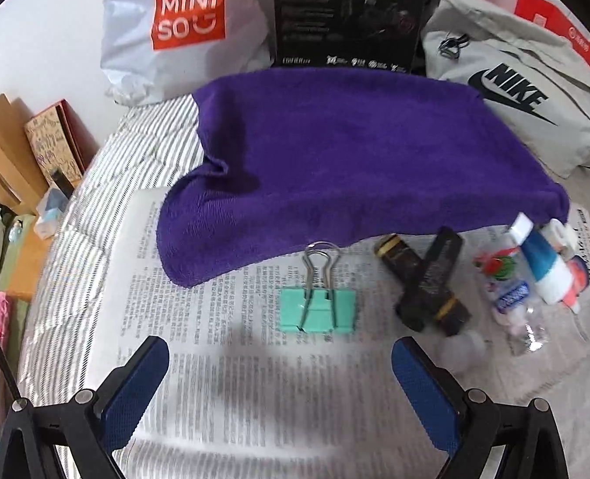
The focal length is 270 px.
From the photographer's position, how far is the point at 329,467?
9.8 cm

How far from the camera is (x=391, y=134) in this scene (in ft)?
0.79

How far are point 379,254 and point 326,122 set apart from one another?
151 millimetres

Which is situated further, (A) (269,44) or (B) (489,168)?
(A) (269,44)

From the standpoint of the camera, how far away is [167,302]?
0.15 meters

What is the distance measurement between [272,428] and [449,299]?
128mm

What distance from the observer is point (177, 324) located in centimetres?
14.5

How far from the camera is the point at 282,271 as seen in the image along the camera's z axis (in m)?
0.17

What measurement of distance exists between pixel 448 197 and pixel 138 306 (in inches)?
8.51

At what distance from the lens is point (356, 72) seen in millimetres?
267

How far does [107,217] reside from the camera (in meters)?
0.20

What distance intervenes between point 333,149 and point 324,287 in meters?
0.13

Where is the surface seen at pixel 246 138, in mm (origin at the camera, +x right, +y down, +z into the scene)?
(-44, -95, 235)

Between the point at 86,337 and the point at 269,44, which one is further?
the point at 269,44

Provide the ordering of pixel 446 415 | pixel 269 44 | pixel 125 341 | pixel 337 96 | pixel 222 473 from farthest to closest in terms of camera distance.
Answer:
pixel 269 44, pixel 337 96, pixel 125 341, pixel 222 473, pixel 446 415

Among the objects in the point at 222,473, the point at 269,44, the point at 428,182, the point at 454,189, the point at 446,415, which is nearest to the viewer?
the point at 446,415

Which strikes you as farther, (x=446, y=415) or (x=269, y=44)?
(x=269, y=44)

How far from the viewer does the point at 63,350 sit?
0.420 ft

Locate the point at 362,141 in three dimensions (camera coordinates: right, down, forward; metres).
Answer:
(0.063, -0.092, 0.233)

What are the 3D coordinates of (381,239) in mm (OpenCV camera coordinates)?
(58, -1, 173)

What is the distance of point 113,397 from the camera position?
0.06 metres

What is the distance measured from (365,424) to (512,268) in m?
0.13

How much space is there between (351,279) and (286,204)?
6.1 cm
